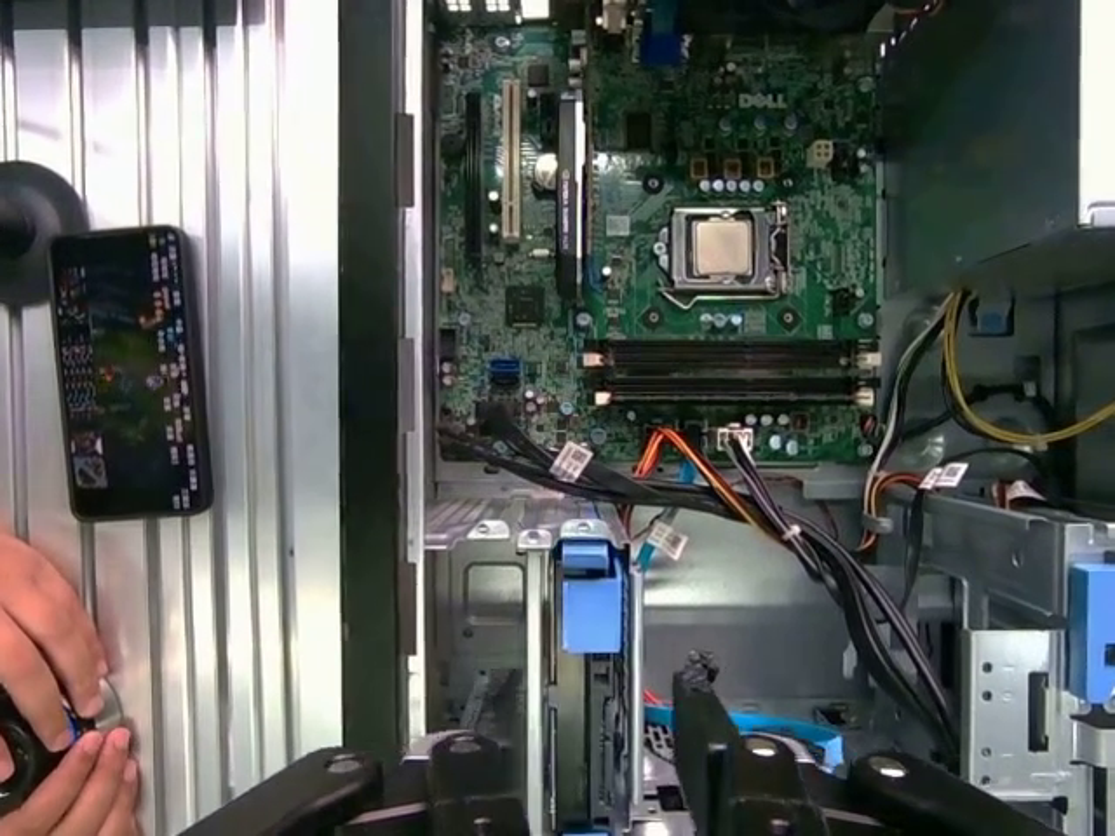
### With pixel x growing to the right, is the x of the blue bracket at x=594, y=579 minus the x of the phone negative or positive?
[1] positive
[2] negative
[1] positive

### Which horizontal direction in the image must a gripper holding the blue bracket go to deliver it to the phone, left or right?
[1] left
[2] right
[1] left

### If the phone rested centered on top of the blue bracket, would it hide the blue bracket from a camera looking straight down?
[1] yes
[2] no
[1] yes

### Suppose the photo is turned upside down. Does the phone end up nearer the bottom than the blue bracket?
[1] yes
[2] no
[1] yes

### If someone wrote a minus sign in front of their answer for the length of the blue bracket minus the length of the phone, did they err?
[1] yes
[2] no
[2] no

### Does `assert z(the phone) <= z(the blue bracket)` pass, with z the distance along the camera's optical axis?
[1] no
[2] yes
[1] no

